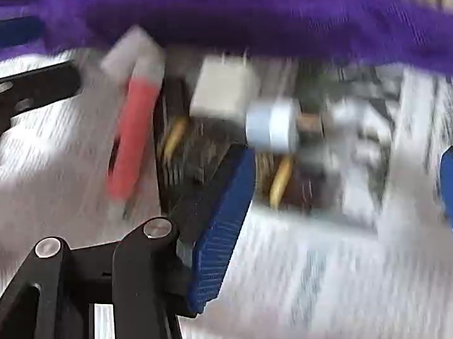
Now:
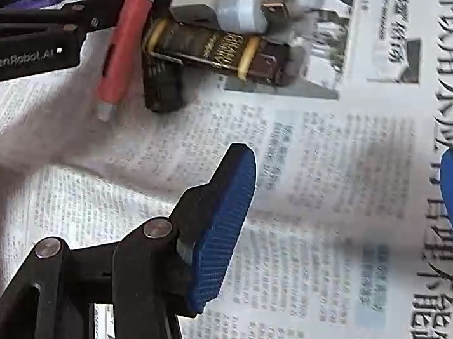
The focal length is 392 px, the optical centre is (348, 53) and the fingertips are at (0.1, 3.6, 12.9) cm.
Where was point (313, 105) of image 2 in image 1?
[349, 238]
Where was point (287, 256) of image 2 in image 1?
out of view
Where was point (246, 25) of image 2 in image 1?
[278, 146]
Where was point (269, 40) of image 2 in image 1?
[302, 161]
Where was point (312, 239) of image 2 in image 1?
out of view
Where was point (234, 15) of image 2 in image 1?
[266, 134]
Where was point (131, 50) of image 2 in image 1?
[140, 142]
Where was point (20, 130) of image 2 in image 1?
[15, 205]
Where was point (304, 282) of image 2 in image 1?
out of view
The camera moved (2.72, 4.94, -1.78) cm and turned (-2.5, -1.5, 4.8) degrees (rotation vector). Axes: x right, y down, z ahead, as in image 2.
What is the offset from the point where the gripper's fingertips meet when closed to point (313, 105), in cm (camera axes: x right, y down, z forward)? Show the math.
Match in image 1: (349, 238)
Lens distortion: too large to triangulate
Estimated depth ≈ 17.7 cm
Right of the camera = (x - centre x) * depth / focal length = (313 - 348) * 17.7 / 392 = -1.6 cm
Down from the camera = (y - centre y) * depth / focal length = (105 - 53) * 17.7 / 392 = 2.3 cm
From the fingertips = (right, down, depth) - fingertips = (-1.6, 2.3, 17.7) - (0.1, 3.6, 12.9) = (-1.7, -1.3, 4.8) cm
Between the fingers? no
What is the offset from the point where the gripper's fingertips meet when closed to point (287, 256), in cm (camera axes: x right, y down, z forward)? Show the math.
Match in image 1: out of view, so can't triangulate
Estimated depth ≈ 13.3 cm
Right of the camera ≈ -2.3 cm
Down from the camera ≈ 7.7 cm
From the fingertips = (right, down, depth) - fingertips = (-2.3, 7.7, 13.3) - (0.1, 3.6, 12.9) = (-2.4, 4.1, 0.4) cm
Between the fingers? no
